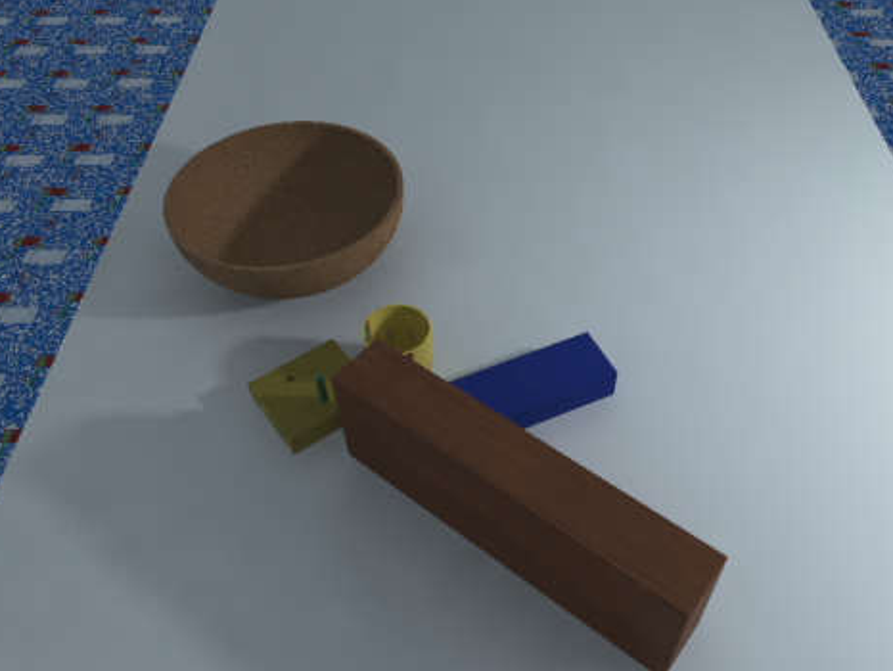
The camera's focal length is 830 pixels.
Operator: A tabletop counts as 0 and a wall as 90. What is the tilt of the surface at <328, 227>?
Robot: around 0°
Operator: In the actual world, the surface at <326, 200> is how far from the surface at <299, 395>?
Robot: around 19.8 centimeters
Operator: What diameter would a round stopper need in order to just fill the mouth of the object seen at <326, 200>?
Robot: around 15.8 centimeters
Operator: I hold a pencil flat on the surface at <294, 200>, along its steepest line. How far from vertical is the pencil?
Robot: around 53°
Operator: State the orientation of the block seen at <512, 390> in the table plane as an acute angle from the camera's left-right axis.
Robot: around 23°
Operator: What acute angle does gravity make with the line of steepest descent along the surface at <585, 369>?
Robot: around 90°
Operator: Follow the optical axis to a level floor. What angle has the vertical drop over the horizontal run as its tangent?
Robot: around 48°
